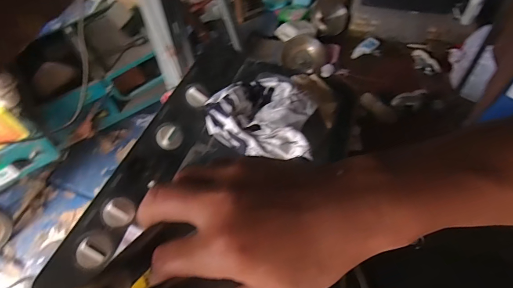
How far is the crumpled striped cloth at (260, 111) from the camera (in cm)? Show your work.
Edges: (206, 109), (316, 109)
Real size ≈ 30.2 cm
Size in the image = 316 - 206 = 110 px
Focal length ≈ 330 px
Depth = focal length × real size / size in the image = 330 × 30.2 / 110 = 90.6 cm
